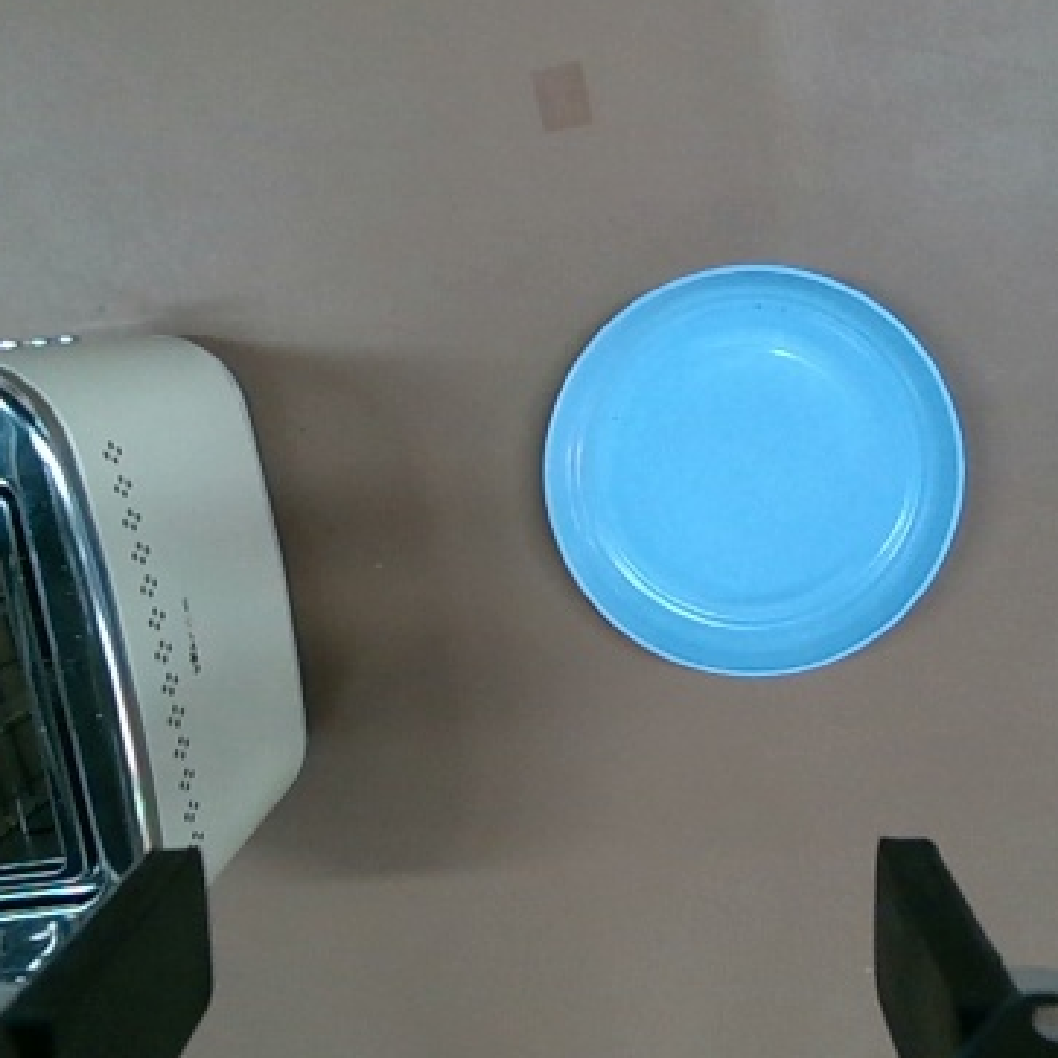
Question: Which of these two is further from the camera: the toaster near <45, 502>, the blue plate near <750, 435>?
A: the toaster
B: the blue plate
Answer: B

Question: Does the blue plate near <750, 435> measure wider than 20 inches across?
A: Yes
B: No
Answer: B

